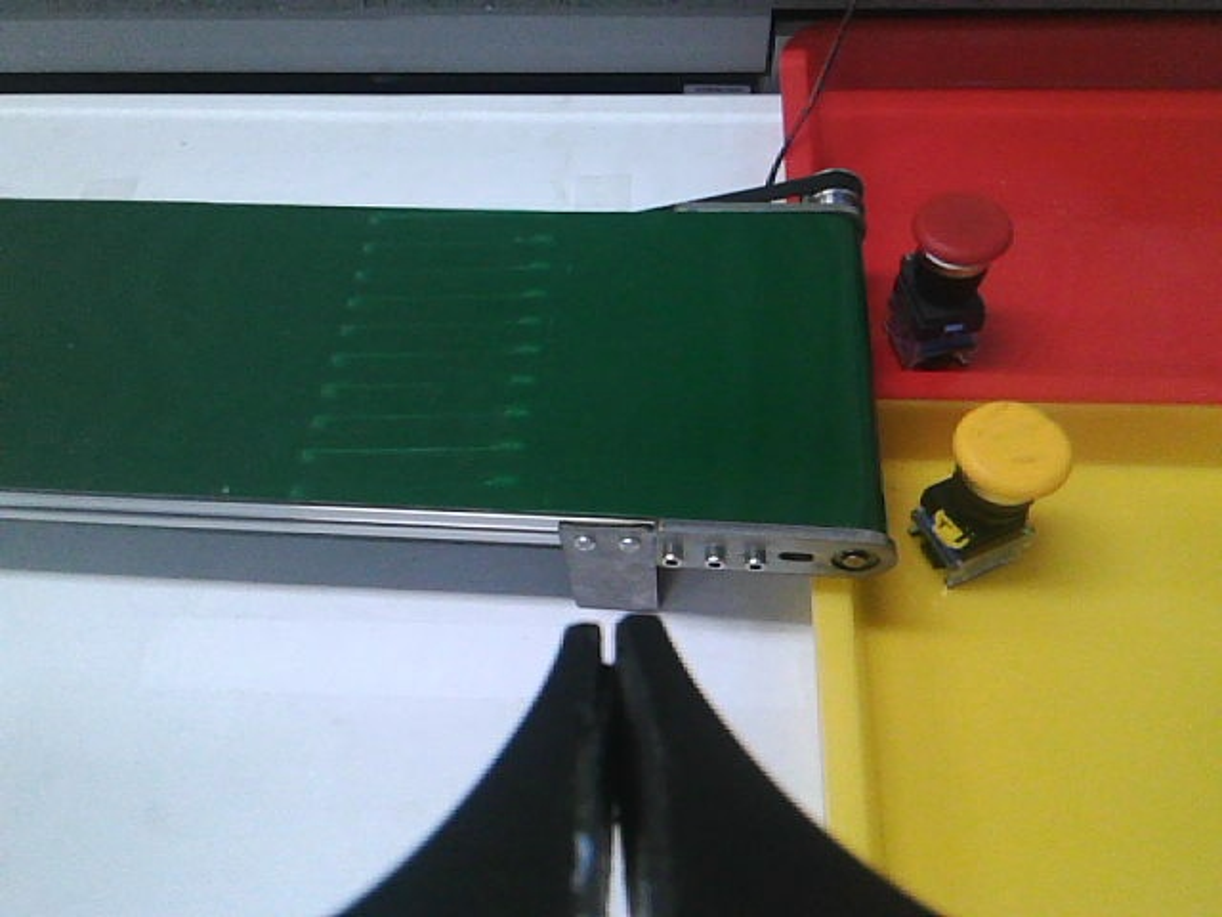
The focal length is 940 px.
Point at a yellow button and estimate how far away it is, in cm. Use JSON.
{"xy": [1012, 453], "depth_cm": 31.7}
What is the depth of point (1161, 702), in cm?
34.3
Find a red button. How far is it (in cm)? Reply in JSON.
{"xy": [961, 230], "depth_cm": 37.4}
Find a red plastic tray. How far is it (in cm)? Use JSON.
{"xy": [1083, 119], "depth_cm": 51.7}
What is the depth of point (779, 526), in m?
0.32
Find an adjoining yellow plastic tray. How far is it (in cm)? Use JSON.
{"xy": [1024, 717], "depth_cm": 34.3}
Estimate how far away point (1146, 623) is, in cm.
36.0
